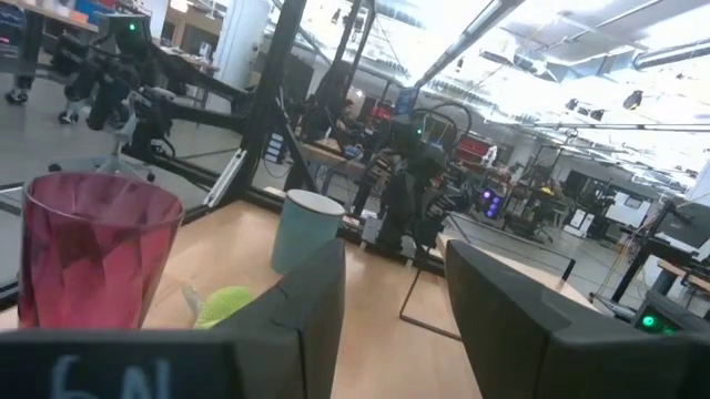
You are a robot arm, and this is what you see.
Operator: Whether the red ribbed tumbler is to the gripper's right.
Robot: No
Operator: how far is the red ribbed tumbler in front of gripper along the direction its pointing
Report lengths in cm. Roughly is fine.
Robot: 10 centimetres
